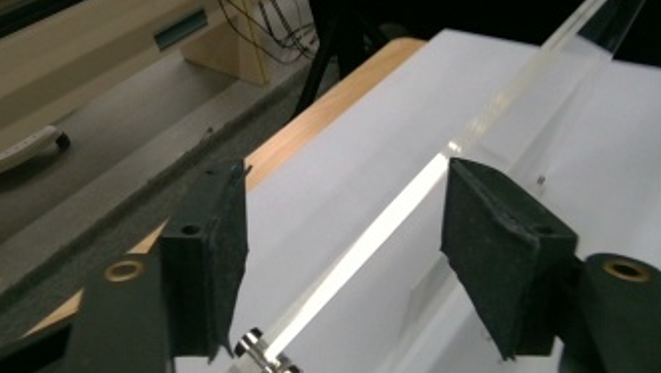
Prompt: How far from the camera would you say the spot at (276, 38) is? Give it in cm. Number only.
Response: 186

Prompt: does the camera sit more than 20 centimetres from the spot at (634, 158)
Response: Yes.

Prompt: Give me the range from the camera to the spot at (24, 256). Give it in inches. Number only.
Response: 50

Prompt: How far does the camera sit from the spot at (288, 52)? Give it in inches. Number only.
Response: 75

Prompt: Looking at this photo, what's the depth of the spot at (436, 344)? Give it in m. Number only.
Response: 0.32

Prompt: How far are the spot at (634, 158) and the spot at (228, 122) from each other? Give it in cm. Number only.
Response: 138

